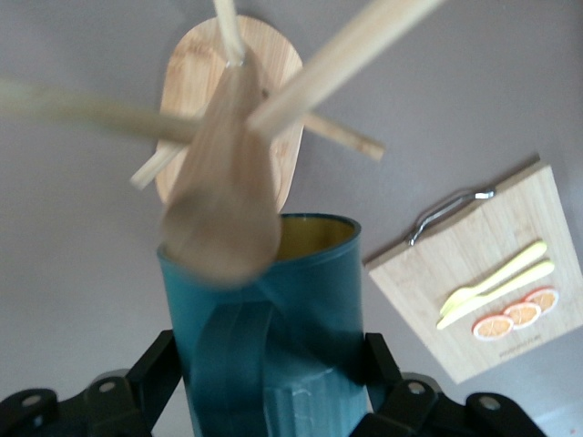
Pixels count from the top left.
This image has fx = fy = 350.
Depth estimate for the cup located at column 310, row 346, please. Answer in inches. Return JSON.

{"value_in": 4.2}

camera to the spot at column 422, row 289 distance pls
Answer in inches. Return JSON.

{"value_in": 18.6}

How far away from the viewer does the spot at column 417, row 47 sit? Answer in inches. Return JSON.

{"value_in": 13.0}

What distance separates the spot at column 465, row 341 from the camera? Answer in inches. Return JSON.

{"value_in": 21.4}

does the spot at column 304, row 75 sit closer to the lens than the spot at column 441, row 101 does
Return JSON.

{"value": true}

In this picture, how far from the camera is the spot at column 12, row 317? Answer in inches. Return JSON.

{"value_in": 17.2}

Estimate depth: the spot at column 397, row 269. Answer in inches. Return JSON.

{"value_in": 17.7}

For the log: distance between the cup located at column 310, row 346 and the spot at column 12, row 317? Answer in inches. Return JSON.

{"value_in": 19.4}

